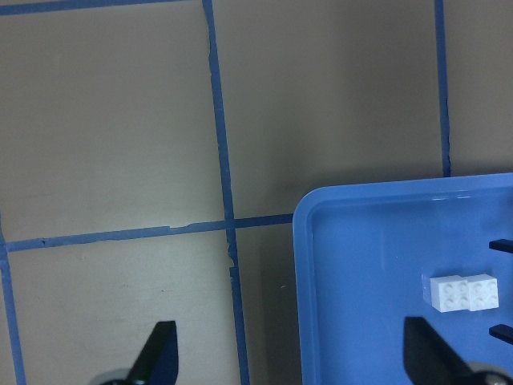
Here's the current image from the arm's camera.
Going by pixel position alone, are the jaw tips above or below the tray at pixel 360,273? In the frame, the jaw tips are below the tray at pixel 360,273.
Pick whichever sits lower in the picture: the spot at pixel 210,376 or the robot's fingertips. In the picture, the spot at pixel 210,376 appears lower than the robot's fingertips.
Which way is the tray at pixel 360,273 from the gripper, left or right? To grasp the tray at pixel 360,273, the jaws have to slide right.
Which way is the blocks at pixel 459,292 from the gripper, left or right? To grasp the blocks at pixel 459,292, the jaws have to slide right.
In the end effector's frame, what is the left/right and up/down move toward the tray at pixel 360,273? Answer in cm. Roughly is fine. To line the gripper up with the tray at pixel 360,273 in its own frame, it should move 10 centimeters to the right and 6 centimeters down.
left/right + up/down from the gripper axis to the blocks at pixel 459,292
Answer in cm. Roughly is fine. Aligning the claw with the blocks at pixel 459,292 in the gripper's frame takes 20 centimeters to the right and 7 centimeters down.
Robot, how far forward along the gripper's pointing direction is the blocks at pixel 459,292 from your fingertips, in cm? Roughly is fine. The approach depth from the fingertips to the blocks at pixel 459,292 is about 23 centimeters.
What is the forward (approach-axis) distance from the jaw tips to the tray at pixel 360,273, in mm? Moving straight along its axis, the tool tip reaches the level of the tray at pixel 360,273 after 242 millimeters.
